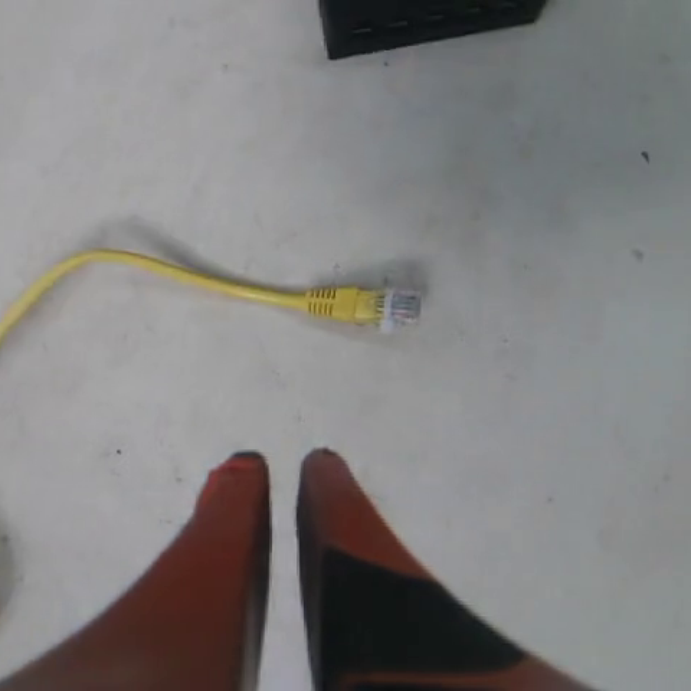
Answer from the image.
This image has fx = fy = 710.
How far above or below the gripper's pointing line does the black box at (359,28) sit in the in-hand camera? No need to be exact. Spell it out.
up: eight centimetres
Give the along-axis distance from the fingertip plane to the black box at (359,28). No need to be exact. Spell it out.
eighteen centimetres
